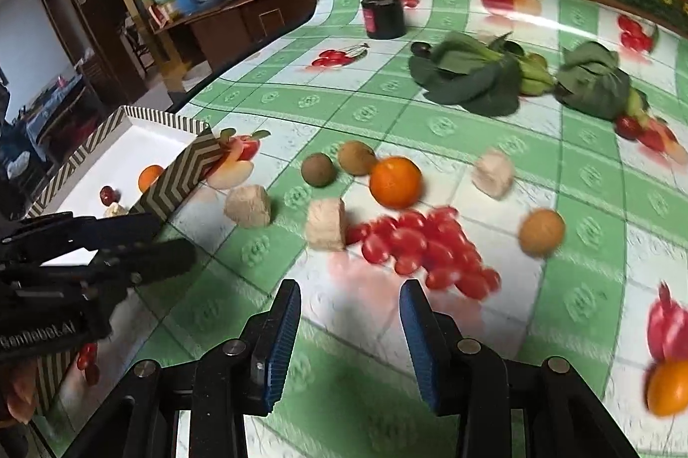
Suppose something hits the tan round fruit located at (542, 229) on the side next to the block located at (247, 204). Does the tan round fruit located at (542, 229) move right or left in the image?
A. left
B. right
B

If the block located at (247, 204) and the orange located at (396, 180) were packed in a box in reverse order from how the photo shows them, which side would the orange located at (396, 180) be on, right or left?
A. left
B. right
A

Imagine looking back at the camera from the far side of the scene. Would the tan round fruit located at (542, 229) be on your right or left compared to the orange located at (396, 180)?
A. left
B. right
A

